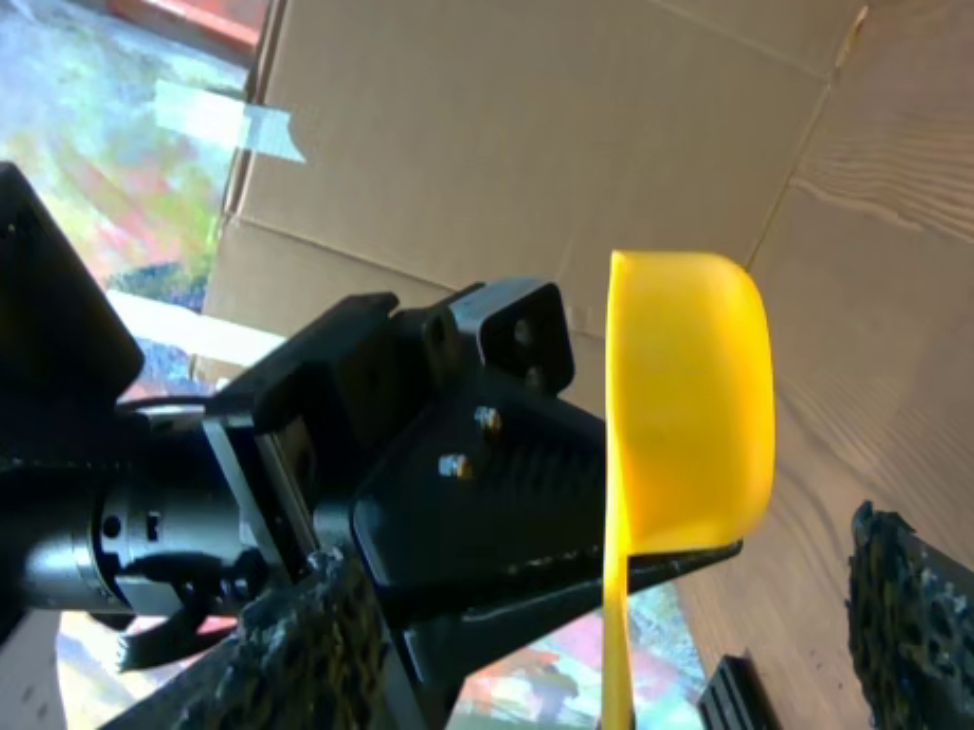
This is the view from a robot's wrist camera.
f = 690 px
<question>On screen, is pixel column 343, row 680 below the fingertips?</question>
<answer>Yes</answer>
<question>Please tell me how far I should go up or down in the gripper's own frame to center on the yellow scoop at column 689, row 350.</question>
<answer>2.1 cm up</answer>
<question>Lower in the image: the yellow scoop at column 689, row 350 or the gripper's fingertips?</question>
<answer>The gripper's fingertips</answer>
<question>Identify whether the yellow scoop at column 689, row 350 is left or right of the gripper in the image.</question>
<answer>Right</answer>
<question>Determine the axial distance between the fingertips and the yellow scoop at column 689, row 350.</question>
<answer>Approximately 3.6 cm</answer>
